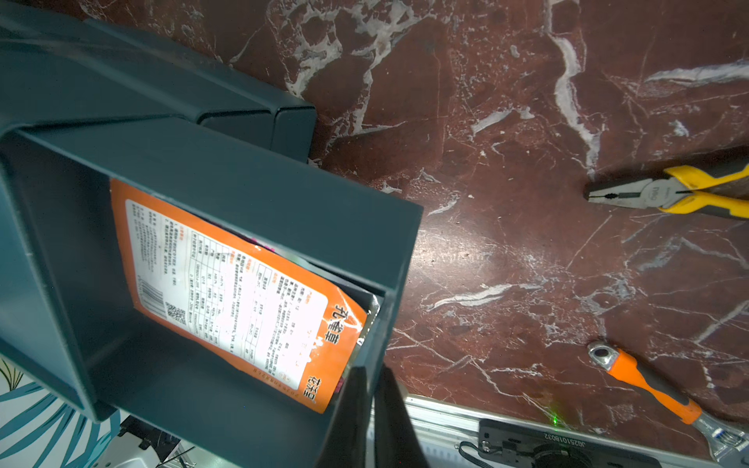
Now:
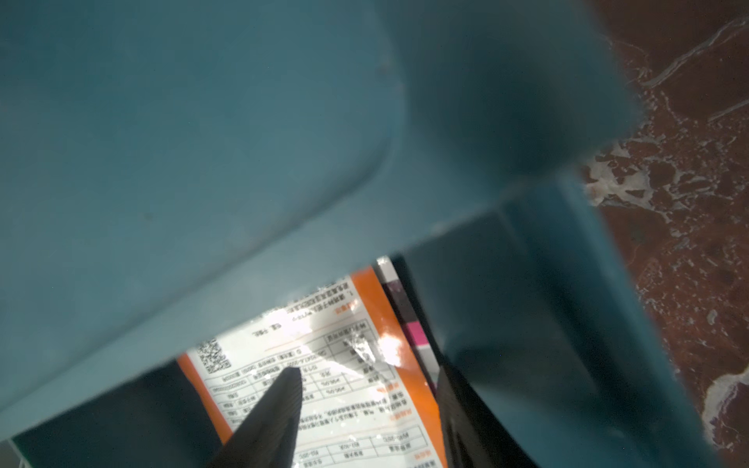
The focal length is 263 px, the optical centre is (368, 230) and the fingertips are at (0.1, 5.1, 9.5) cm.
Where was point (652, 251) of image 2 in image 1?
[444, 45]
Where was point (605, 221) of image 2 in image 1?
[402, 56]
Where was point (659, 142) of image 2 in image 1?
out of view
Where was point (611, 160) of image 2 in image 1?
[372, 12]
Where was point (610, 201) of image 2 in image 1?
[395, 39]
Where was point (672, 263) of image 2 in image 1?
[461, 40]
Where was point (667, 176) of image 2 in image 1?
out of view
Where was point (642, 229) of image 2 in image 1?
[426, 37]
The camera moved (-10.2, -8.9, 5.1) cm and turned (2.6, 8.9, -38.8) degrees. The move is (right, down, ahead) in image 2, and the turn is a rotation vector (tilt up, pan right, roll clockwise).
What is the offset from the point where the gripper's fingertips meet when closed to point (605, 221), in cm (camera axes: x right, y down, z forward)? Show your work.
Same point in image 1: (402, 56)
Lens distortion: small
Corrected for the turn = (402, 56) rotated by (-2.6, -8.9, 38.8) degrees = (455, 121)
Disparity in x = 455 − 605 = -150 px
Pixels from centre = 455 − 368 = 87 px
Depth = (focal length × move right − pixels from centre × move ahead) / disparity = (263 × (-10.2) − 87 × 5.1) / (-150) = (-2682.6 − 443.7) / (-150) = -3126.3 / (-150) = 20.8 cm
Right of the camera = (x − centre x) × depth / focal length = (605 − 368) × 20.8 / 263 = 18.7 cm
Down from the camera = (y − centre y) × depth / focal length = (221 − 230) × 20.8 / 263 = -0.7 cm
From the fingertips = (right, down, depth) − fingertips = (18.7, -0.7, 20.8) − (0.1, 5.1, 9.5) = (18.6, -5.8, 11.3) cm
Between the fingers? no
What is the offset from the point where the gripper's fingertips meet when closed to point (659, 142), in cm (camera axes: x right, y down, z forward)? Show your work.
Same point in image 1: out of view, so can't triangulate
Depth by eye ≈ 18.2 cm
Right of the camera ≈ 20.3 cm
Down from the camera ≈ -5.7 cm
From the fingertips = (right, down, depth) − fingertips = (20.3, -5.7, 18.2) − (0.1, 5.1, 9.5) = (20.2, -10.8, 8.7) cm
Between the fingers? no
